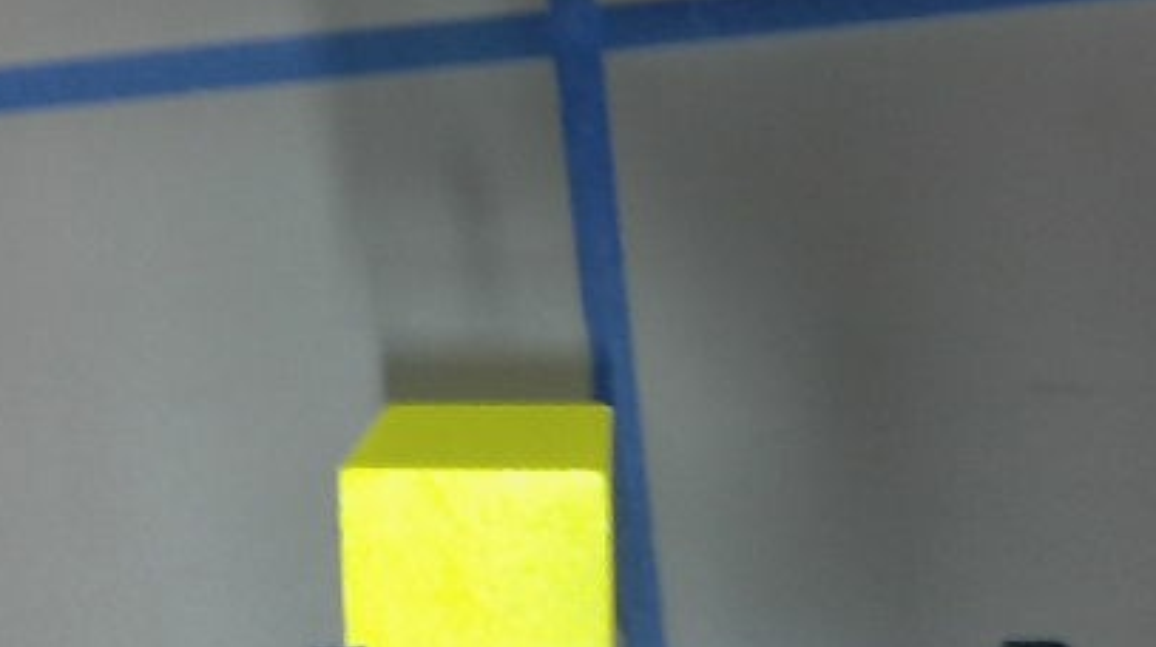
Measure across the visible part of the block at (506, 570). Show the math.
Physical size ~ 4.8 cm
Edges: (345, 570), (612, 570)
Size in the image = 612 - 345 = 267 px
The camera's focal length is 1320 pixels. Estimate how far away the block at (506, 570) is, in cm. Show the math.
Depth = focal length * physical size / size in the image = 1320 * 4.8 / 267 = 23.7 cm
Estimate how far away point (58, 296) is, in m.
0.288
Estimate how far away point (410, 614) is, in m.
0.240
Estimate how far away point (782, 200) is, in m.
0.280
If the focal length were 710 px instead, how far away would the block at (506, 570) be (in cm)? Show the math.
Depth = focal length * physical size / size in the image = 710 * 4.8 / 267 = 12.8 cm
